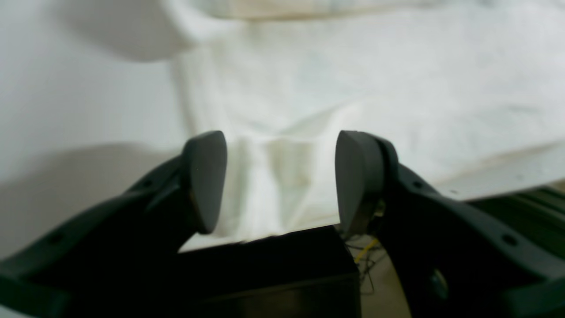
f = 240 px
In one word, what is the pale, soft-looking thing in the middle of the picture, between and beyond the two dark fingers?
Cloth
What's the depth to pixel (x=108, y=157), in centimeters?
15.7 cm.
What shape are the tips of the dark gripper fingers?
Rounded
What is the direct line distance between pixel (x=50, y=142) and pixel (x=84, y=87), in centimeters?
4.4 cm.
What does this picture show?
A blurry close-up shows two dark gripper fingers reaching toward a piece of pale cloth on a light surface.
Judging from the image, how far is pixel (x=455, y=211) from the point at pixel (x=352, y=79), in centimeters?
11.8 cm.
